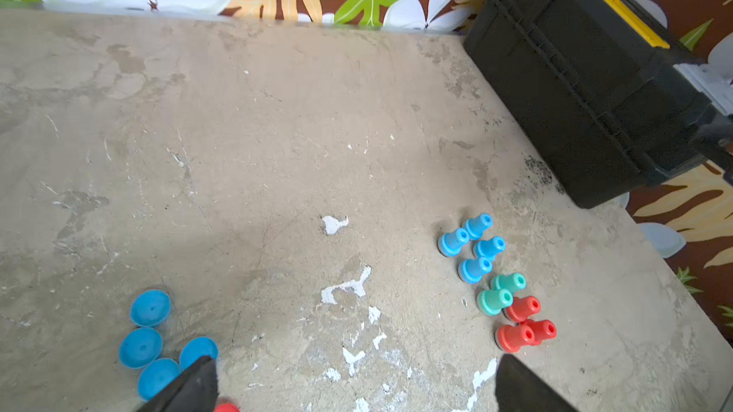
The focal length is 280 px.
Query: Which way, and how far, should the hand shift sideways to be centered on the small round blue plastic cap at <149, 312>? A rough figure will do.
Result: It's 16 centimeters left.
Query: Quick check: fingertips to the small round blue plastic cap at <149, 312>, along the approach axis, how far? A rough figure will do.
Result: Approx. 10 centimeters.
